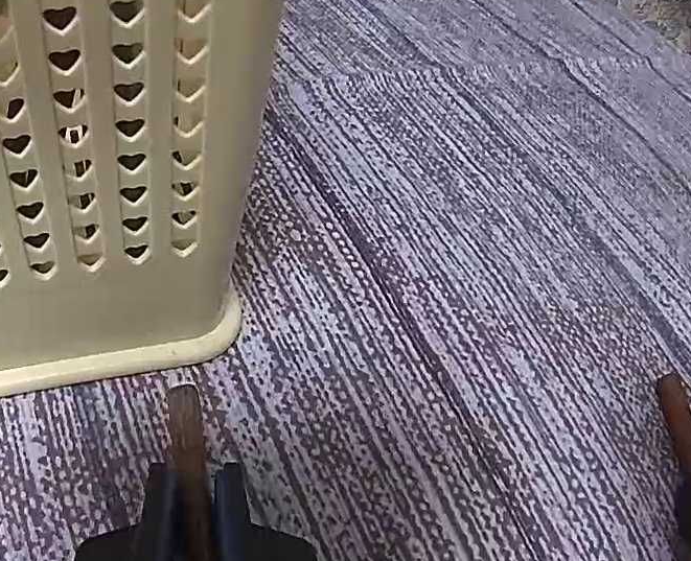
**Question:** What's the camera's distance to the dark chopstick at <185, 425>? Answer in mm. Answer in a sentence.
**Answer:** The distance between the lens and the dark chopstick at <185, 425> is 125mm.

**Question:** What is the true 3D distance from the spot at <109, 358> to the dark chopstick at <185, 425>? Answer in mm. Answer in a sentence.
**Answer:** The spot at <109, 358> and the dark chopstick at <185, 425> sit about 23mm from each other.

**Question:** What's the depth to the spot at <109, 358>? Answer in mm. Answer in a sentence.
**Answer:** Measured from the camera, the spot at <109, 358> is 131mm away.

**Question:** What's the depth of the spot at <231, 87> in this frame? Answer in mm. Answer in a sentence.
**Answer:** In this image, the depth of the spot at <231, 87> is roughly 91mm.

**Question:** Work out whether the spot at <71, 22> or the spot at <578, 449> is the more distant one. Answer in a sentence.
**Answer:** Out of the spot at <71, 22> and the spot at <578, 449>, the one further from the camera is the spot at <578, 449>.

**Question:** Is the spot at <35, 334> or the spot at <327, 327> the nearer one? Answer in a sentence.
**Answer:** Measured from the camera, the closer of the spot at <35, 334> and the spot at <327, 327> is the spot at <35, 334>.

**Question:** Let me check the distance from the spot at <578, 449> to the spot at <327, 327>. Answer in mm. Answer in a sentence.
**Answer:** The distance separating the spot at <578, 449> and the spot at <327, 327> is roughly 70mm.

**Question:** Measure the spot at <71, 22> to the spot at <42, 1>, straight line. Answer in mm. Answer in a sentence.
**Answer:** In the real scene, the spot at <71, 22> and the spot at <42, 1> are separated by 5mm, point to point.

